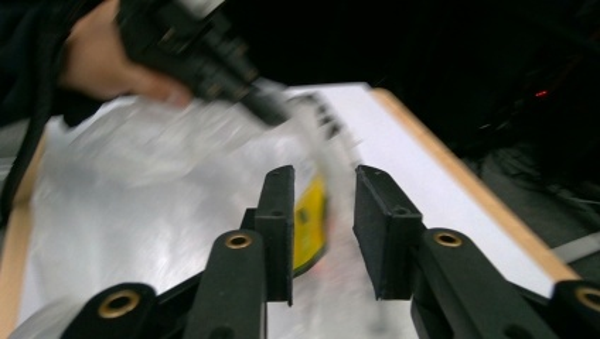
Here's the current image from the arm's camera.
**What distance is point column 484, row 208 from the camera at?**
Roughly 43.6cm from the viewpoint.

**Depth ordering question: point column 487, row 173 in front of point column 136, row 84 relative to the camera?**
No

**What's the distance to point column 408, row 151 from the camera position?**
Its depth is about 48.1cm.

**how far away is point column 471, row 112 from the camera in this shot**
Maybe 144.1cm.

